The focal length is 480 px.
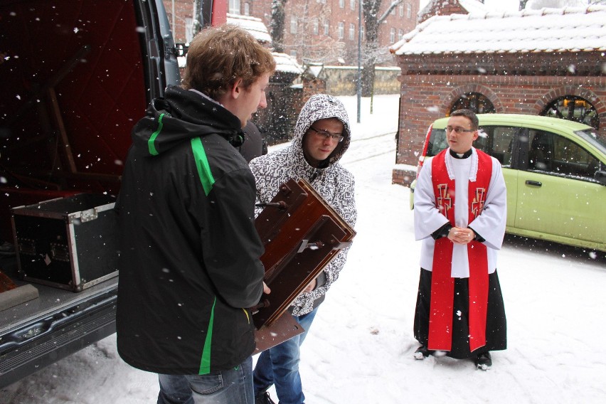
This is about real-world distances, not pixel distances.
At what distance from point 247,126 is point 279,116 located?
10556 millimetres

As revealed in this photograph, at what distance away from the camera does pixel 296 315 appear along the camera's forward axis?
2.47 meters

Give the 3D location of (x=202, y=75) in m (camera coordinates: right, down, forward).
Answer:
(-0.33, -0.41, 1.57)

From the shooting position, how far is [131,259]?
1562 mm

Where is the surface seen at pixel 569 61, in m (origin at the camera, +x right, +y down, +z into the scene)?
(4.39, -2.32, 7.95)

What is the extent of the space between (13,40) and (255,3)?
36.2 metres

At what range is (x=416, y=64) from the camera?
30.9ft

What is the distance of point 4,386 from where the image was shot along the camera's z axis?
7.24ft

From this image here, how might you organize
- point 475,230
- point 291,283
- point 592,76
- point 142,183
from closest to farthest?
point 142,183, point 291,283, point 475,230, point 592,76

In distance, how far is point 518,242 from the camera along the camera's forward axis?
21.7 ft

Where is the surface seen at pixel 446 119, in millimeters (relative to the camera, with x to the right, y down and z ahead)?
(2105, -1206, 7078)

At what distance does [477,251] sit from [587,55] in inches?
244

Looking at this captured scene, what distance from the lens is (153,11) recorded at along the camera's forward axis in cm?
308

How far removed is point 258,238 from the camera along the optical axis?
153 cm

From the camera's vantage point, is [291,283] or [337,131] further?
[337,131]

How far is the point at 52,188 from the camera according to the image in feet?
14.9

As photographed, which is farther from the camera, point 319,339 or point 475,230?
point 319,339

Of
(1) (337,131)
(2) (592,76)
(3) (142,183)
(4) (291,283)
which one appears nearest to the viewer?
(3) (142,183)

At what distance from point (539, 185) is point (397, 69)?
3145cm

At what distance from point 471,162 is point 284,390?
1.93 metres

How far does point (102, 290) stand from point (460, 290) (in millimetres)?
2382

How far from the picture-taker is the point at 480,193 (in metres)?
3.29

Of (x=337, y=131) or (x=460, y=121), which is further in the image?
(x=460, y=121)
